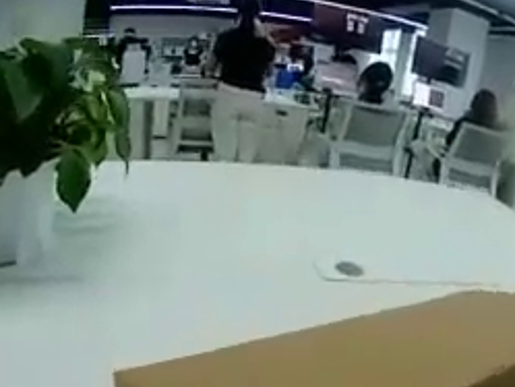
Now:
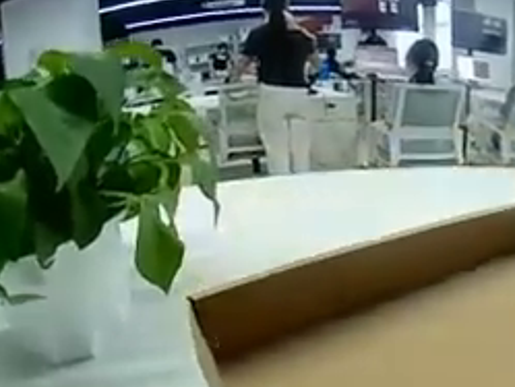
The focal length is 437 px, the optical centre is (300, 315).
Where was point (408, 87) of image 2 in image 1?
[356, 104]
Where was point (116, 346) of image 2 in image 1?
[38, 262]
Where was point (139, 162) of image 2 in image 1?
[76, 124]
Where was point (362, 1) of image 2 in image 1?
[332, 17]
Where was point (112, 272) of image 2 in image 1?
[42, 204]
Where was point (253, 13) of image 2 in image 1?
[230, 14]
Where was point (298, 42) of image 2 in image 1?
[262, 49]
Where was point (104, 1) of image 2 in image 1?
out of view
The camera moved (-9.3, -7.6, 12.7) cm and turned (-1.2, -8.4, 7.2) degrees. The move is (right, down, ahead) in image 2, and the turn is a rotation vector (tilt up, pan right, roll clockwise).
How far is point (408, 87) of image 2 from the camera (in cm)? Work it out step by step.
Match in image 1: (356, 104)
Lens distortion: too large to triangulate
Depth by eye ≈ 214.9 cm
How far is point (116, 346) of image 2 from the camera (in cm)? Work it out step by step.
Match in image 1: (38, 262)
Lens distortion: too large to triangulate
Depth by eye ≈ 41.2 cm
